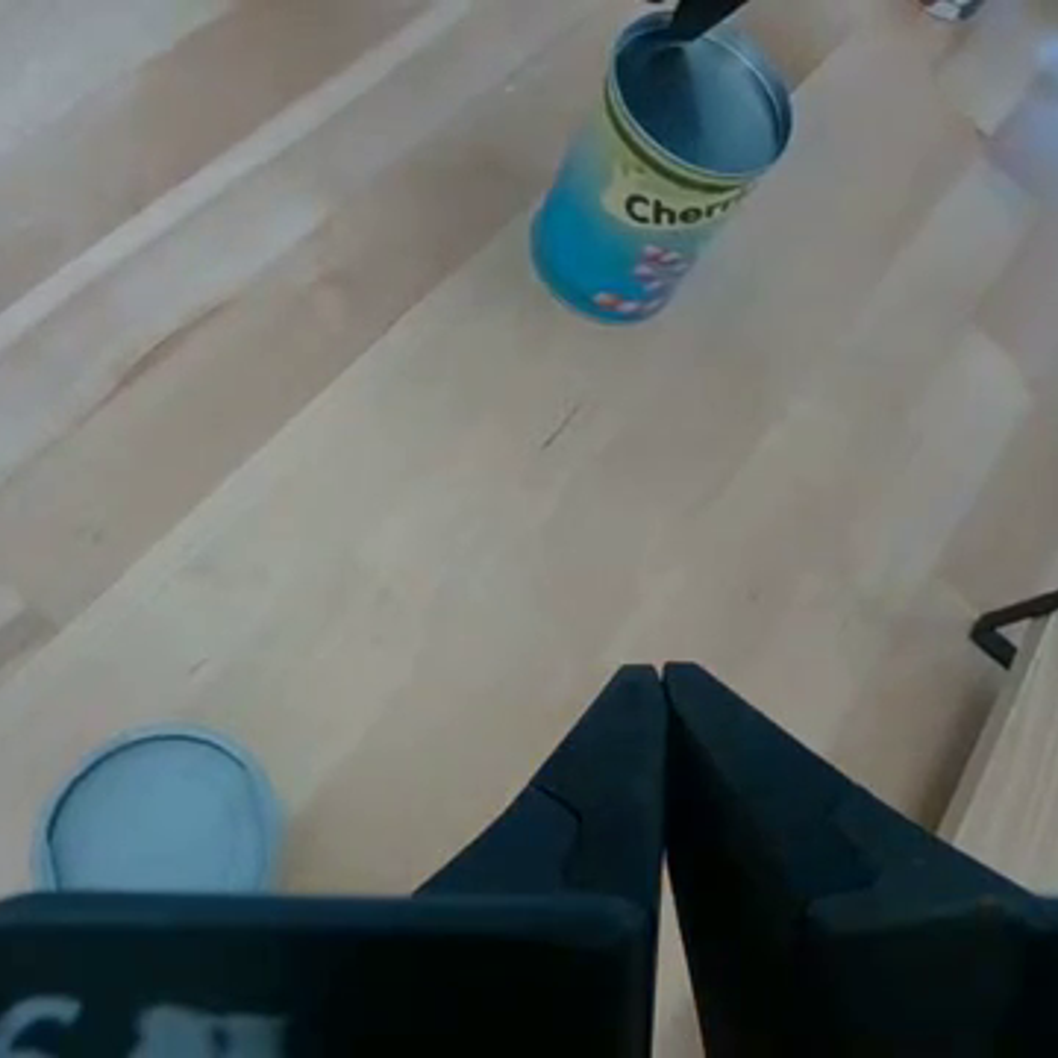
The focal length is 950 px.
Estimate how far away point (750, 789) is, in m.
0.074
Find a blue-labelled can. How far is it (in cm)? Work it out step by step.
Location: (680, 142)
Edge pixels: (580, 134), (732, 205)
Size in pixels = √((732 - 580)² + (205 - 134)²) = 168 px
Physical size ≈ 5.8 cm
Distance from the camera = focal length · physical size / size in pixels = 950 · 5.8 / 168 = 32.8 cm
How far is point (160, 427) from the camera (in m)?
0.328
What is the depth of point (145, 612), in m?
0.309
